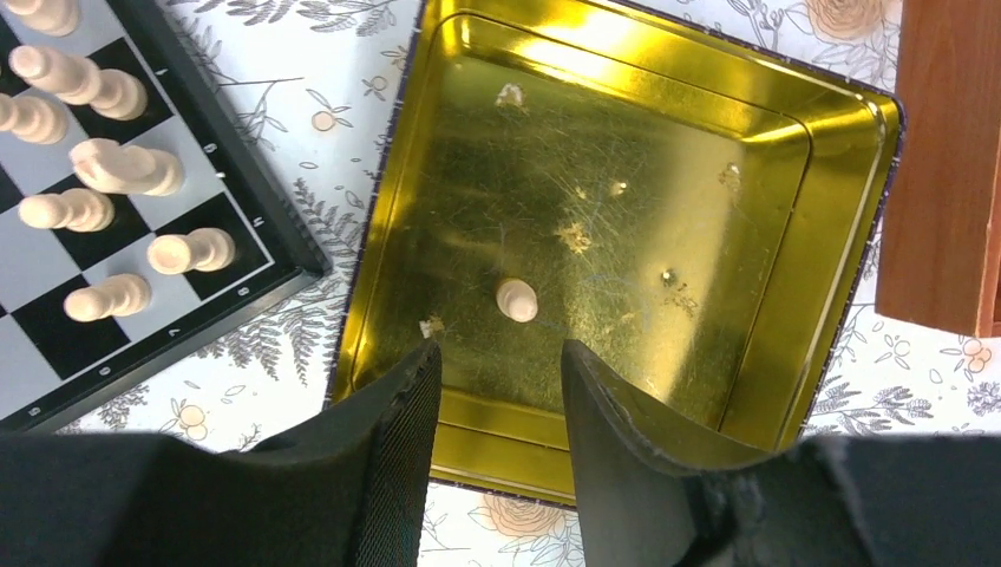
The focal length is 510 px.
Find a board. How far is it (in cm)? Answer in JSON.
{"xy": [74, 363], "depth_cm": 19.8}
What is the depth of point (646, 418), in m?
0.09
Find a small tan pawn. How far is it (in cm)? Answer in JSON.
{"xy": [203, 251], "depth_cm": 18.2}
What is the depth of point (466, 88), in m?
0.21
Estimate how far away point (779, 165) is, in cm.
22.2
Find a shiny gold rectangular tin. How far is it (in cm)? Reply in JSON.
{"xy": [634, 165], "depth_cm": 21.9}
